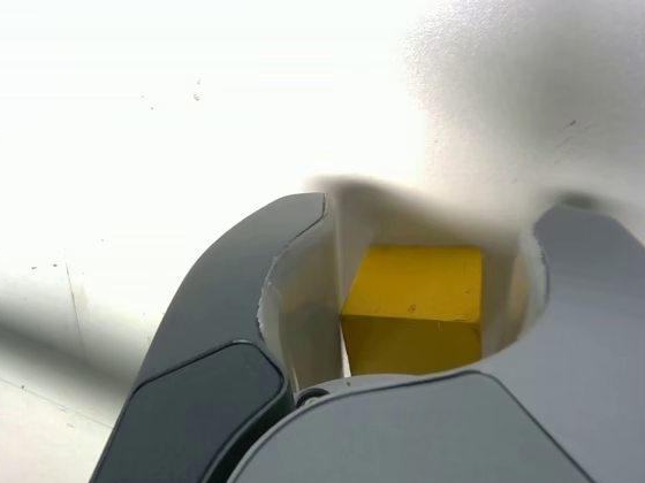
Q1. please estimate depth for the spot at (381, 21)
a: 12.7 cm
b: 21.4 cm
A1. a: 12.7 cm

Q2. please estimate depth for the spot at (434, 121)
a: 20.0 cm
b: 42.9 cm
c: 29.3 cm
d: 13.7 cm
A2. d: 13.7 cm

Q3. please estimate depth for the spot at (404, 304)
a: 26.6 cm
b: 3.3 cm
c: 6.6 cm
d: 13.2 cm
A3. d: 13.2 cm

Q4. please estimate depth for the spot at (100, 237)
a: 11.9 cm
b: 36.8 cm
c: 20.9 cm
A4. c: 20.9 cm

Q5. please estimate depth for the spot at (28, 221)
a: 21.8 cm
b: 91.2 cm
c: 10.7 cm
d: 44.6 cm
A5. a: 21.8 cm

Q6. please estimate depth for the spot at (454, 209)
a: 23.4 cm
b: 14.9 cm
A6. b: 14.9 cm

